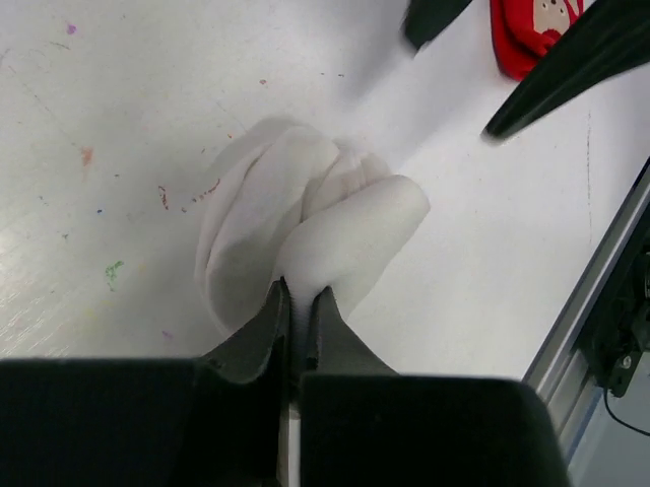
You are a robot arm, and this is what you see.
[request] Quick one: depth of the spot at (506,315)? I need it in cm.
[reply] 24.5 centimeters
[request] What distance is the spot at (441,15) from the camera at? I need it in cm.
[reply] 11.9 centimeters
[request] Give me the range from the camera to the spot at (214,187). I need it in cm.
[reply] 15.3 centimeters
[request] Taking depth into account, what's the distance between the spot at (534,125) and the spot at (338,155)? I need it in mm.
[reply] 166 millimeters
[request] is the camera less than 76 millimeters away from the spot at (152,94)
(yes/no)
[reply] No
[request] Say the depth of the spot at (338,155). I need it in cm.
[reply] 16.8 centimeters
